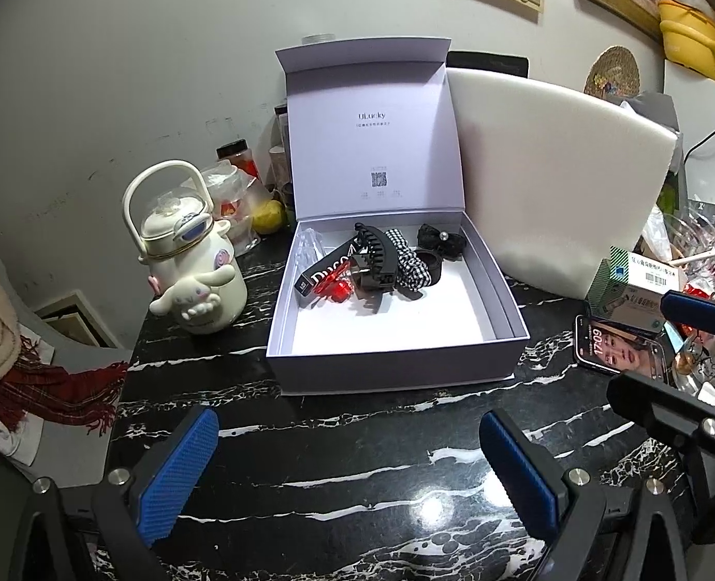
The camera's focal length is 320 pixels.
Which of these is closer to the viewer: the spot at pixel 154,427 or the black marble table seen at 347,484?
The black marble table seen at 347,484
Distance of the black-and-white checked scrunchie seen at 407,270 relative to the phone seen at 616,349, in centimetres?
Roughly 27 centimetres
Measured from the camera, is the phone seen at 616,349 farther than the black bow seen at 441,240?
No
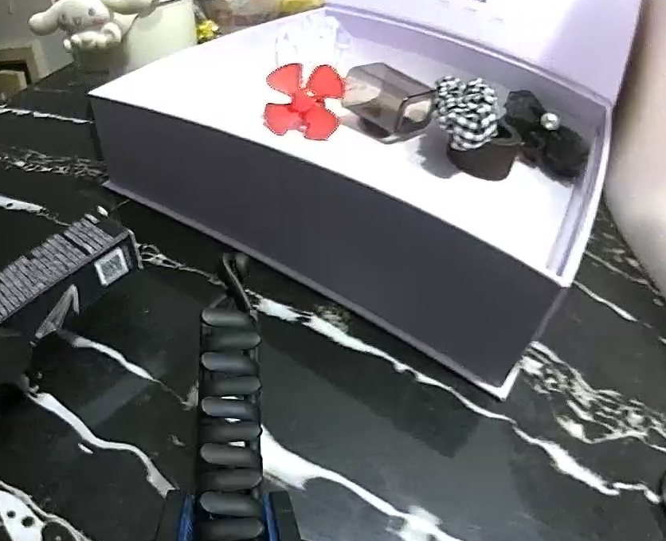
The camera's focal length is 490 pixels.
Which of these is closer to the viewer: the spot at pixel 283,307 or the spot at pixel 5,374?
The spot at pixel 5,374
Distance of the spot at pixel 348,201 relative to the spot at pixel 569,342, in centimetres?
Roughly 12 centimetres
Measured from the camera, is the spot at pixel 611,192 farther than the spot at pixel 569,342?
Yes
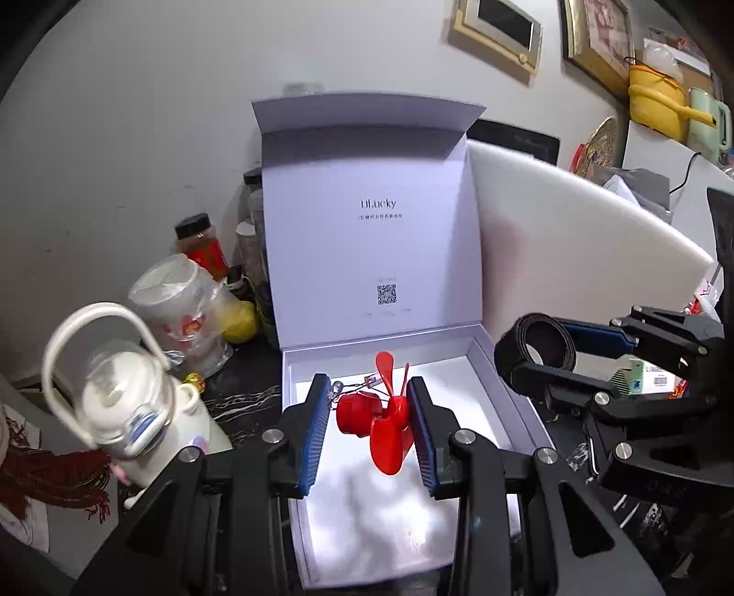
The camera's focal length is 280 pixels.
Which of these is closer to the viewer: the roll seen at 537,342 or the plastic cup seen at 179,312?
The roll
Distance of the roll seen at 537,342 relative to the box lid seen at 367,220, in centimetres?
Roughly 19 centimetres
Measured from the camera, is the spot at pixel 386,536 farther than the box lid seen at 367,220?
No
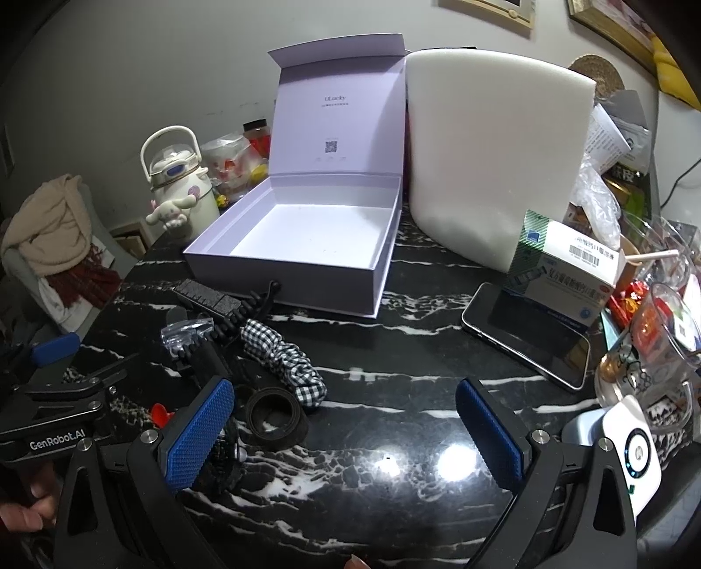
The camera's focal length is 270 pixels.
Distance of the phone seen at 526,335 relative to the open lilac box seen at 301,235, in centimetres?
Roughly 31 centimetres
